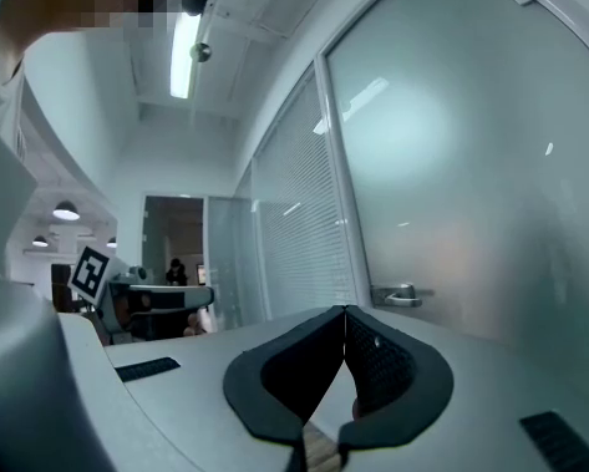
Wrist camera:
What's the z-distance of point (376, 273) from the camera in m?
About 0.60 metres.
Less than 0.3 metres from the camera: is that where the handle located at (400, 300) is? (yes/no)
No.
Report the depth value at point (233, 69). I need it in m.
About 1.88 metres.
dist the handle located at (400, 300) to point (226, 222) in m?
About 2.59 metres.
How do point (370, 110) and point (252, 120) compare, which is closer to the camera?
Point (370, 110).
